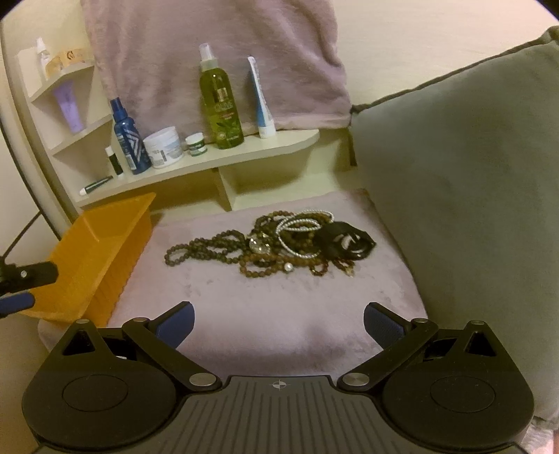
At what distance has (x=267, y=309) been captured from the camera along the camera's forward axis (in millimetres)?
277

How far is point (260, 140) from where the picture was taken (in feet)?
1.308

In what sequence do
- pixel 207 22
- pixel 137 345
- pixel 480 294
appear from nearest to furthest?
pixel 137 345 → pixel 480 294 → pixel 207 22

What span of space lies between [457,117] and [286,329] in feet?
0.879

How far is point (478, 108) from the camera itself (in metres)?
0.153

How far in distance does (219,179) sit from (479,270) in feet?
1.221

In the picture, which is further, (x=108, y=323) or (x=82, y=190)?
(x=82, y=190)

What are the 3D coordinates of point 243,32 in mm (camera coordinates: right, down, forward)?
(-50, -320, 303)

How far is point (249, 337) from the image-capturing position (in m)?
0.257

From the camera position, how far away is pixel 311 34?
305 mm

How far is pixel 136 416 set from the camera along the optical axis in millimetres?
39

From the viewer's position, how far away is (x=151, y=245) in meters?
0.398

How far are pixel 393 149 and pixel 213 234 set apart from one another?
0.279 m

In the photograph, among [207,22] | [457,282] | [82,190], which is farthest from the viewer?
[82,190]

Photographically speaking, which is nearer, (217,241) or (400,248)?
(400,248)

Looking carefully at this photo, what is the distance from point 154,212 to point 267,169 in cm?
24.6

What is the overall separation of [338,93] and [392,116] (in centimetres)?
13.6

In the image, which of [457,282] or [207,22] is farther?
[207,22]

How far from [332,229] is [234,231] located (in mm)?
146

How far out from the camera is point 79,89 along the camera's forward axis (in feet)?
1.106

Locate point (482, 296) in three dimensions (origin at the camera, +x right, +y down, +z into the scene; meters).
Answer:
(0.178, 0.047, 0.170)

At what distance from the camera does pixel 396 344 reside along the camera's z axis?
0.231 ft

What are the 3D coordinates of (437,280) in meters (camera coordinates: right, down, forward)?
(0.161, 0.039, 0.225)
